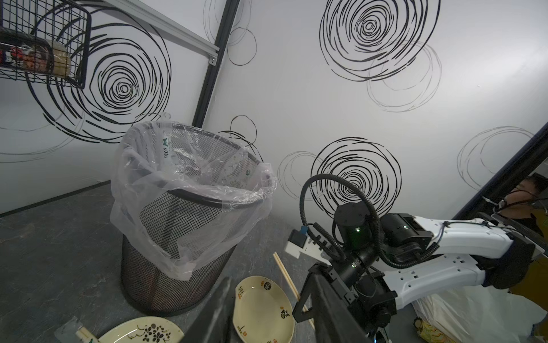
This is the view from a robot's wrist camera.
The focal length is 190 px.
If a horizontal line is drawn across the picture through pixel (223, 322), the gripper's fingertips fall above it.
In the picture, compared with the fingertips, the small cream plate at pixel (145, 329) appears lower.
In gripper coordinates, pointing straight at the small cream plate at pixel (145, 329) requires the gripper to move down.
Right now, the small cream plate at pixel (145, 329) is 36 cm from the gripper tips.
